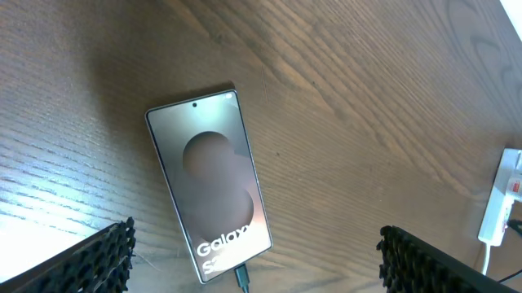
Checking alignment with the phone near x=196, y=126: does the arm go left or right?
left

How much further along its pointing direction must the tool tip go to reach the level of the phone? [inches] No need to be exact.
5

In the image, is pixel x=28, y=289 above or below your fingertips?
below

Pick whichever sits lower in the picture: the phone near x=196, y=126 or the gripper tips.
the gripper tips

